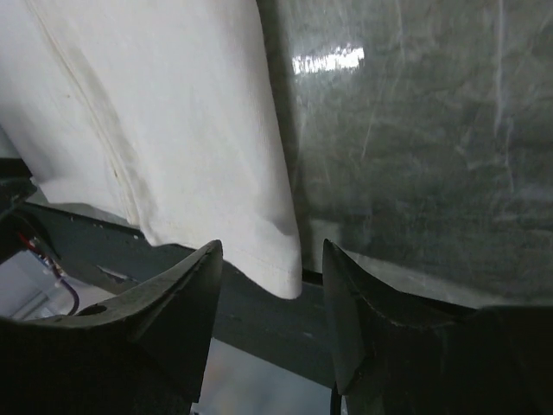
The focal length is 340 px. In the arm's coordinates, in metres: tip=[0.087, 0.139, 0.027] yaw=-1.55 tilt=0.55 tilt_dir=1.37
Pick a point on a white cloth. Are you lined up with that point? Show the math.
White cloth: pixel (136, 105)
Going straight down, the gripper lands at: (282, 234)
Gap right in the image ≈ -0.088 m
Gap up in the image ≈ 0.038 m
Image right, in the arm's axes = (cos(yaw), sin(yaw)) = (cos(-1.55), sin(-1.55)) = (0.021, -1.000)
Image up, in the arm's axes = (-sin(yaw), cos(yaw)) = (1.000, 0.021)
Move = gap right × image right + gap up × image up = -0.088 × (0.021, -1.000) + 0.038 × (1.000, 0.021) = (0.036, 0.089) m
Target = tip + move = (0.087, 0.139) + (0.036, 0.089) = (0.123, 0.228) m
Length of the move = √(0.036² + 0.089²) = 0.096 m
Lined up (within 0.02 m)? 0.096 ≥ 0.02, so no
